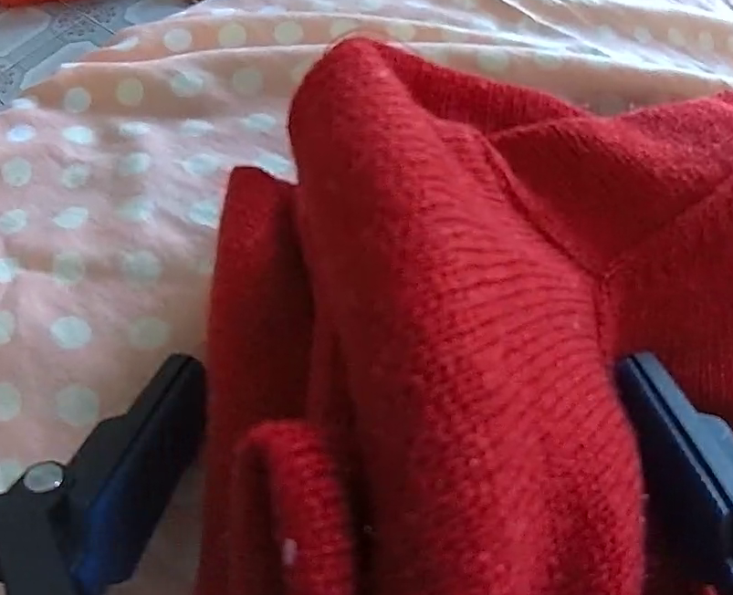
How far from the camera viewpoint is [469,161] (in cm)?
10.1

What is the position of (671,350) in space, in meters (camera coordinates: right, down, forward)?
(0.062, 0.013, 0.104)

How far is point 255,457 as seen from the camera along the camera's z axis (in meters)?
0.070

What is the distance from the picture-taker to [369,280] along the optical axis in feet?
0.254

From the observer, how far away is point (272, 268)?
0.343ft

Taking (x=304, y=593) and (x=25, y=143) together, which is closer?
(x=304, y=593)

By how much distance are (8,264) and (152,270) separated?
0.132ft

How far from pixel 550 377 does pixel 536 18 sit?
0.163 meters

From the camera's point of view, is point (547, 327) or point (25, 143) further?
point (25, 143)

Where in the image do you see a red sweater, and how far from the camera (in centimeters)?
[603,274], 11.1 centimeters

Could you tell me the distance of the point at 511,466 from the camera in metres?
0.066

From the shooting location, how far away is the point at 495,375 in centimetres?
7.1

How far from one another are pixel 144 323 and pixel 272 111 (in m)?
0.076

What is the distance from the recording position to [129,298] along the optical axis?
12.2 centimetres

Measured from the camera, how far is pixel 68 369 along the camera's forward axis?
0.109 metres

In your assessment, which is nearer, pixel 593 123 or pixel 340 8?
pixel 593 123

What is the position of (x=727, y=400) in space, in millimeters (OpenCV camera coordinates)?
(72, 24, 96)

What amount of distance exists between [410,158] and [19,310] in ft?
0.320
